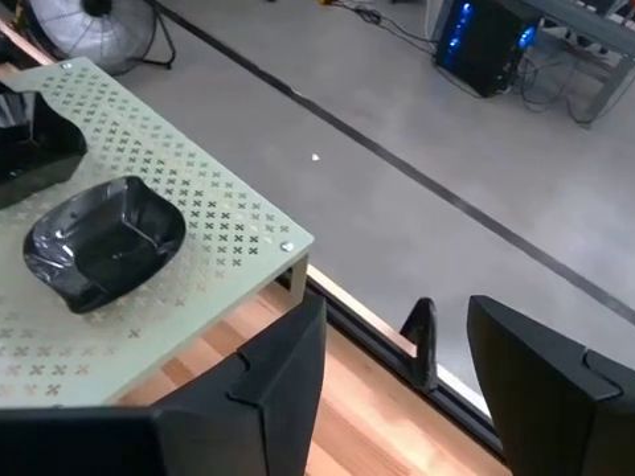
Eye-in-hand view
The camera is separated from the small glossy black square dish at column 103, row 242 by 29 centimeters.
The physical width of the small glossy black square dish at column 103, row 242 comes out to 9 centimeters.
